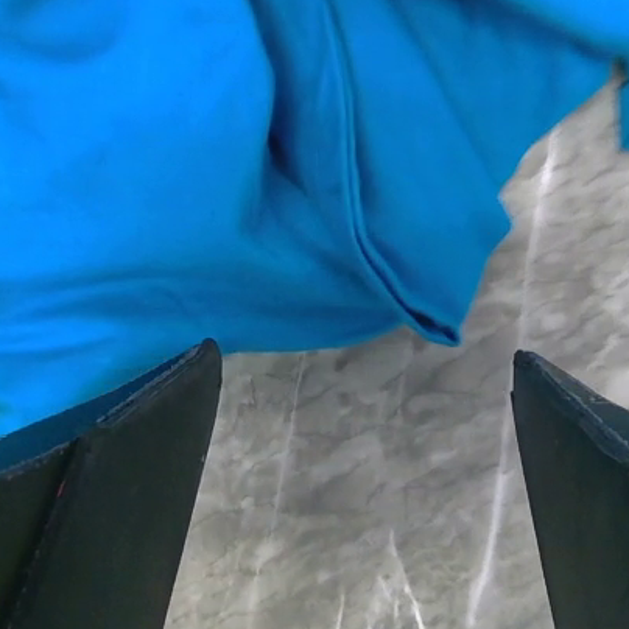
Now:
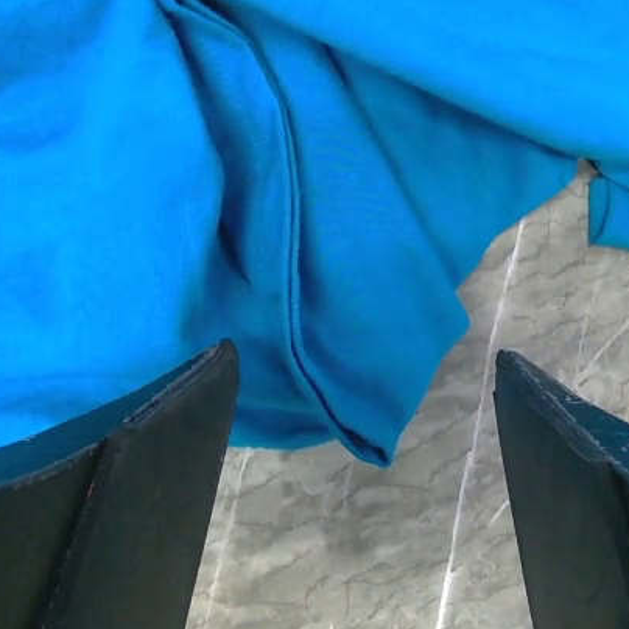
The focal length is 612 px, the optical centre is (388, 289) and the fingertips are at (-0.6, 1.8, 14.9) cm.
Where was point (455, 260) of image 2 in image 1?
[495, 167]
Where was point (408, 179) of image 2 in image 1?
[448, 84]
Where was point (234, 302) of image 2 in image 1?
[286, 204]
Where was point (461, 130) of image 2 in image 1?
[496, 29]
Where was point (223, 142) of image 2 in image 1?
[269, 43]
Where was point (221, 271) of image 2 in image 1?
[272, 174]
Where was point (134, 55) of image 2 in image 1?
out of view
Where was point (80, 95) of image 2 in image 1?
out of view
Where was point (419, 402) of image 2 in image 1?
[470, 303]
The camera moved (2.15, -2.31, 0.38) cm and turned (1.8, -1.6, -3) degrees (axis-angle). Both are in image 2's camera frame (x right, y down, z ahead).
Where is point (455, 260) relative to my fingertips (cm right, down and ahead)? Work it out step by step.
Match in image 1: (495, 167)
Lens distortion: small
Without the rotation = (495, 167) rotated by (-1.8, 1.6, 3) degrees = (518, 192)
Shift in y = 192 - 260 = -68 px
Pixels from centre = 192 - 289 = -97 px
Depth = (focal length * move down - pixels from centre * move ahead) / shift = (612 * (-2.31) - (-97) * 0.38) / (-68) = (-1413.72 - (-36.86)) / (-68) = -1376.86 / (-68) = 20.2 cm
Right of the camera = (x - centre x) * depth / focal length = (455 - 388) * 20.2 / 612 = 2.2 cm
Down from the camera = (y - centre y) * depth / focal length = (260 - 289) * 20.2 / 612 = -1.0 cm
From the fingertips = (right, down, depth) - fingertips = (2.2, -1.0, 20.2) - (-0.6, 1.8, 14.9) = (2.8, -2.8, 5.3) cm
Would closing now pinch that exact spot? no
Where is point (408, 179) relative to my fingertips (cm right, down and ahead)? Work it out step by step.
Match in image 1: (448, 84)
Lens distortion: small
Without the rotation = (448, 84) rotated by (-1.8, 1.6, 3) degrees = (475, 108)
Shift in y = 108 - 179 = -71 px
Pixels from centre = 108 - 289 = -181 px
Depth = (focal length * move down - pixels from centre * move ahead) / shift = (612 * (-2.31) - (-181) * 0.38) / (-71) = (-1413.72 - (-68.78)) / (-71) = -1344.94 / (-71) = 18.9 cm
Right of the camera = (x - centre x) * depth / focal length = (408 - 388) * 18.9 / 612 = 0.6 cm
Down from the camera = (y - centre y) * depth / focal length = (179 - 289) * 18.9 / 612 = -3.4 cm
From the fingertips = (right, down, depth) - fingertips = (0.6, -3.4, 18.9) - (-0.6, 1.8, 14.9) = (1.2, -5.2, 4.0) cm
Would closing now pinch that exact spot? no
